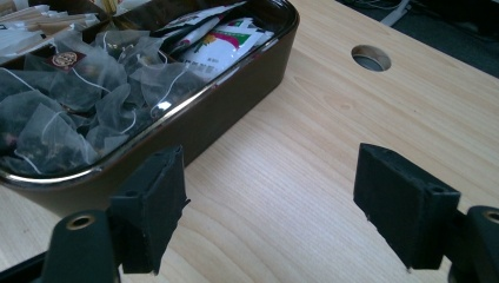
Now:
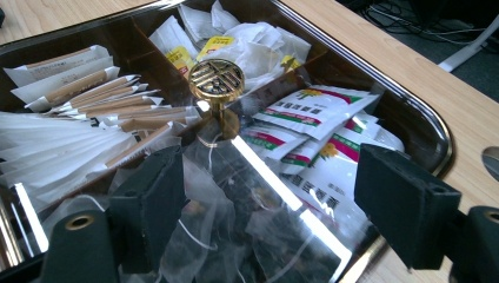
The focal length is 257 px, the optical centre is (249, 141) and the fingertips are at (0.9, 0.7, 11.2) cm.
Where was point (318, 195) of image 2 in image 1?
[200, 67]
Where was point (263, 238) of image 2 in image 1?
[146, 82]
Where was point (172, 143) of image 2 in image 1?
[74, 37]
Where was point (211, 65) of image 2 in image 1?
out of view
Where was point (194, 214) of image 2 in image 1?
[91, 74]
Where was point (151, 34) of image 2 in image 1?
out of view
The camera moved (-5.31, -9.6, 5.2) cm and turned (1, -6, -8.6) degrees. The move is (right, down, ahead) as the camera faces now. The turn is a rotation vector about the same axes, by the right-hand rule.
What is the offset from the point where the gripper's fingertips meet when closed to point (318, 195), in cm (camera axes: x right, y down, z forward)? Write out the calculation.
In image 1: (200, 67)
Lens distortion: small
Without the rotation = (200, 67) rotated by (-1, 6, 8.6) degrees = (239, 68)
Shift in y = 68 - 195 = -127 px
Pixels from centre = 68 - 141 = -73 px
Depth = (focal length * move down - pixels from centre * move ahead) / shift = (257 * (-9.6) - (-73) * 5.2) / (-127) = (-2467.2 - (-379.6)) / (-127) = -2087.6 / (-127) = 16.4 cm
Right of the camera = (x - centre x) * depth / focal length = (318 - 249) * 16.4 / 257 = 4.4 cm
Down from the camera = (y - centre y) * depth / focal length = (195 - 141) * 16.4 / 257 = 3.4 cm
From the fingertips = (right, down, depth) - fingertips = (4.4, 3.4, 16.4) - (0.9, 0.7, 11.2) = (3.5, 2.7, 5.2) cm
Would the fingertips close on that exact spot? no
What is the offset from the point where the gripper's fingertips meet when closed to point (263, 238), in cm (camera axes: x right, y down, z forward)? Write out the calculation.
In image 1: (146, 82)
Lens distortion: small
Without the rotation = (146, 82) rotated by (-1, 6, 8.6) degrees = (185, 76)
Shift in y = 76 - 238 = -162 px
Pixels from centre = 76 - 141 = -65 px
Depth = (focal length * move down - pixels from centre * move ahead) / shift = (257 * (-9.6) - (-65) * 5.2) / (-162) = (-2467.2 - (-338)) / (-162) = -2129.2 / (-162) = 13.1 cm
Right of the camera = (x - centre x) * depth / focal length = (263 - 249) * 13.1 / 257 = 0.7 cm
Down from the camera = (y - centre y) * depth / focal length = (238 - 141) * 13.1 / 257 = 4.9 cm
From the fingertips = (right, down, depth) - fingertips = (0.7, 4.9, 13.1) - (0.9, 0.7, 11.2) = (-0.2, 4.2, 1.9) cm
Would the fingertips close on that exact spot? no
